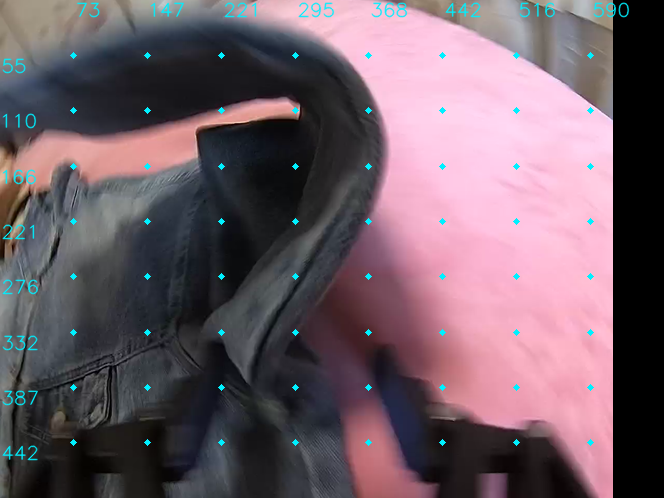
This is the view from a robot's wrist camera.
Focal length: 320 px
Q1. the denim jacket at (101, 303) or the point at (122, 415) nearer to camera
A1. The point at (122, 415) sits closer.

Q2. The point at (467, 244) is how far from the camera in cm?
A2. Close to 15.3 centimeters.

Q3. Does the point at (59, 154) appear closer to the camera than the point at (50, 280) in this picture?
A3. No.

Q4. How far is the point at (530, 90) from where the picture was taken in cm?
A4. I'd estimate 22.1 centimeters.

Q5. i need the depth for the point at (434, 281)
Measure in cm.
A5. Its depth is about 14.7 centimeters.

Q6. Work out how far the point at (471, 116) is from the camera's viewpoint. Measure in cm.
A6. Its depth is about 21.4 centimeters.

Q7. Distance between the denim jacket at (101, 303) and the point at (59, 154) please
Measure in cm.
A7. The distance is about 71.0 centimeters.

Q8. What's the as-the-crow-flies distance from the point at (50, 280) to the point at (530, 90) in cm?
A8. It comes to 53.2 centimeters.

